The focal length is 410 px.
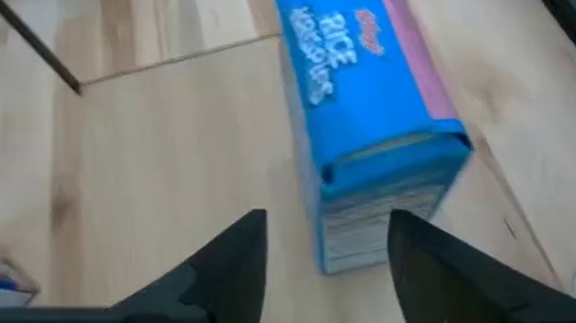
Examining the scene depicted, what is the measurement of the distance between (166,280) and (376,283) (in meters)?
0.173

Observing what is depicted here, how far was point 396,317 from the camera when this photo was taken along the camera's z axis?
20.9 cm

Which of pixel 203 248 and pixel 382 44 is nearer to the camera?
pixel 203 248

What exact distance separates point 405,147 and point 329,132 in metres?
0.020

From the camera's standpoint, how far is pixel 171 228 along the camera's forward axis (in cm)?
23.4

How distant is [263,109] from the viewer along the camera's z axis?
262mm

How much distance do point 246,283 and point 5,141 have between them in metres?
0.333

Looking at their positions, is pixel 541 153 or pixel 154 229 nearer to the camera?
pixel 154 229

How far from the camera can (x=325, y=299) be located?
0.705 ft

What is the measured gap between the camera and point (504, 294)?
0.063 meters

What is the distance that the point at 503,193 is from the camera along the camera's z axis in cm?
26.6

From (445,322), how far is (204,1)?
14.07 inches

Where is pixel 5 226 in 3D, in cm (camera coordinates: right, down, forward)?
(-20.2, 4.6, 29.2)

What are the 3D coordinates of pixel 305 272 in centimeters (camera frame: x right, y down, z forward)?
(0.9, 6.0, 22.1)

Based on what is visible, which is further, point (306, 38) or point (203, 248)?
point (306, 38)

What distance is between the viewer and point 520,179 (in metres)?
0.269

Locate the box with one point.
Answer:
(368, 169)

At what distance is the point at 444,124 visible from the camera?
0.335ft
